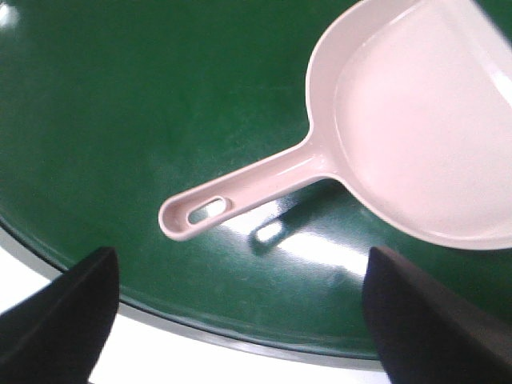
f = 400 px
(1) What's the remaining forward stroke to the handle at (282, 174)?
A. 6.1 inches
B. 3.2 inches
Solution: A. 6.1 inches
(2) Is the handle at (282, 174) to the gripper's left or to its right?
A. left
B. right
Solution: B. right
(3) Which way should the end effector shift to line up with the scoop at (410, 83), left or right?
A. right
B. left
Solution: A. right
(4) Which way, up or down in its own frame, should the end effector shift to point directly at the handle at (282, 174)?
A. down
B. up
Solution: A. down
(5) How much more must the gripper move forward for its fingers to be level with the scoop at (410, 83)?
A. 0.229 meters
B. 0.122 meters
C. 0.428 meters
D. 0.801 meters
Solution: A. 0.229 meters
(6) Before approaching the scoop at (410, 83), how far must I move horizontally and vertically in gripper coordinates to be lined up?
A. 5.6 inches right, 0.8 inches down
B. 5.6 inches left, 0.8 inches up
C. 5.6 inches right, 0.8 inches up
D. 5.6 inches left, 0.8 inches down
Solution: C. 5.6 inches right, 0.8 inches up
